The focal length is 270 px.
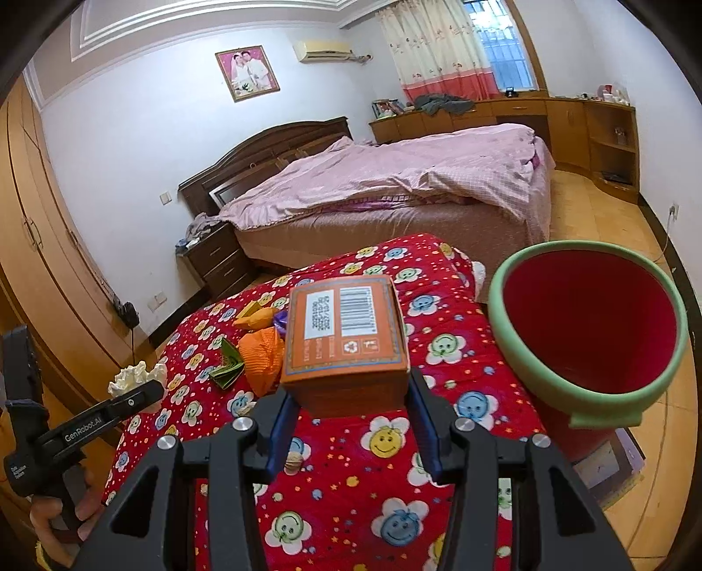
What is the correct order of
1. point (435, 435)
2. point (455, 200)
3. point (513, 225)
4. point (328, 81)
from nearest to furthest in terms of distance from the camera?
point (435, 435)
point (513, 225)
point (455, 200)
point (328, 81)

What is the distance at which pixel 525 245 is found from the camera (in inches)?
25.82

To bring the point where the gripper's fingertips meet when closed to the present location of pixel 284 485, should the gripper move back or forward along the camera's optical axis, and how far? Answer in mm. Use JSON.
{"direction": "forward", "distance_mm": 58}

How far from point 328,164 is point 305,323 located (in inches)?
95.28

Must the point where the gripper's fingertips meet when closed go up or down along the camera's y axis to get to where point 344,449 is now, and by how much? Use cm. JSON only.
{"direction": "down", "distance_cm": 8.3}

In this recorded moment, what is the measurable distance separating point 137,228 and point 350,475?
7.518 feet

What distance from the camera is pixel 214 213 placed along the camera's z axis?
1987 millimetres

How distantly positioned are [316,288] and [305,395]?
42mm

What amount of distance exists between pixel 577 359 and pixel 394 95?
12.993ft

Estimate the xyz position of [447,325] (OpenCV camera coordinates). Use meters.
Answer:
(0.099, 0.021, 0.267)

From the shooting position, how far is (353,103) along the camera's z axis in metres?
2.826

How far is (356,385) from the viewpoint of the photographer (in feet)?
0.285

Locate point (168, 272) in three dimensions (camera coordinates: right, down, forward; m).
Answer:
(-1.504, -0.267, 1.832)

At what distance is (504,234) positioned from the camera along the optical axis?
67.8cm

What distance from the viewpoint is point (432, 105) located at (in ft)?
7.928

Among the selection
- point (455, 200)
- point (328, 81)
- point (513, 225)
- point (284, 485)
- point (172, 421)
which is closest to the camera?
point (284, 485)

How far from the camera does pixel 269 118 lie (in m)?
2.135

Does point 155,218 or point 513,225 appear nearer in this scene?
point 513,225

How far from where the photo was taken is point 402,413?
0.210m

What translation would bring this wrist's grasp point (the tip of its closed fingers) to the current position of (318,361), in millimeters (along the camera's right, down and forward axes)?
(-12, -18, -43)

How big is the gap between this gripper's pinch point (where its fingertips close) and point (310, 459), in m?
0.127

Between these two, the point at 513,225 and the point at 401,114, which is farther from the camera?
the point at 401,114

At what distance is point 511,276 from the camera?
273mm

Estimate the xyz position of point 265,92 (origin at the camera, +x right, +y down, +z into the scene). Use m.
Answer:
(-0.878, -2.164, 2.000)

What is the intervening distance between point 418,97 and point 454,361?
3.648 metres

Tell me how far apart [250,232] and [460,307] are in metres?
1.689

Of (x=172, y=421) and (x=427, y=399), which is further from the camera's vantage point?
(x=172, y=421)
